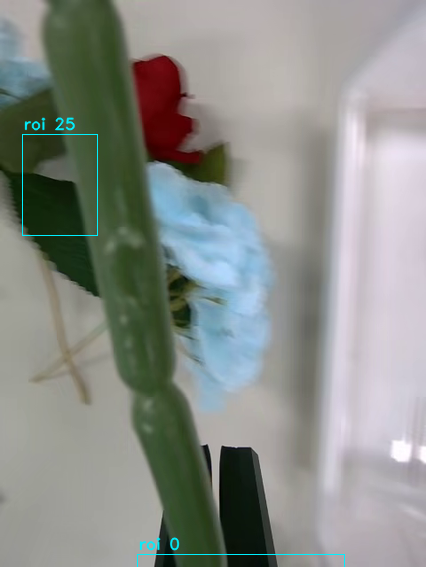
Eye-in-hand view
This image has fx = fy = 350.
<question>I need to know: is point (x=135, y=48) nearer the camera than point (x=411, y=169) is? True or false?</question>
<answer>false</answer>
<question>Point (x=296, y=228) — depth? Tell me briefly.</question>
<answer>About 277 mm.</answer>
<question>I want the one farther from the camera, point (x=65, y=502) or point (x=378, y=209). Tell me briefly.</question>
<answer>My answer is point (x=65, y=502).</answer>
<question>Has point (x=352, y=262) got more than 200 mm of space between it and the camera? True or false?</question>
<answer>true</answer>
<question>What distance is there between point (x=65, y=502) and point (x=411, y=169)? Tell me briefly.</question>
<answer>Estimated: 455 mm.</answer>
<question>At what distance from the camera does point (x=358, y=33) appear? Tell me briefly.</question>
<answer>Estimated at 249 mm.</answer>
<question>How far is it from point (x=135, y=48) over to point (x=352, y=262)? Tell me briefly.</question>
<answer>That's roughly 251 mm.</answer>
